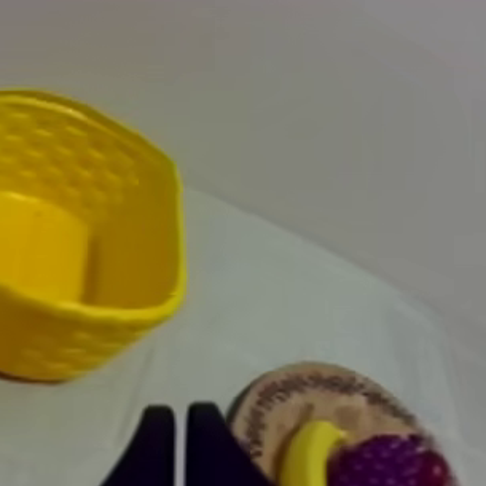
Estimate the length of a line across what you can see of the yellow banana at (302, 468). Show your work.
Physical size: about 4.1 cm
Opposite edges: (280, 465), (326, 472)
Size in the image = sqrt((326 - 280)^2 + (472 - 465)^2) = 47 px
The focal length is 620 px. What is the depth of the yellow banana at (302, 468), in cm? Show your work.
Depth = focal length * physical size / size in the image = 620 * 4.1 / 47 = 54.1 cm
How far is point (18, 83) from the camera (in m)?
0.664
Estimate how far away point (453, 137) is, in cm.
68.1
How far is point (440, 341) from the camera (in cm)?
83.7
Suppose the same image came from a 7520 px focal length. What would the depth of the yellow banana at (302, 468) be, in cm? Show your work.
Depth = focal length * physical size / size in the image = 7520 * 4.1 / 47 = 656.0 cm
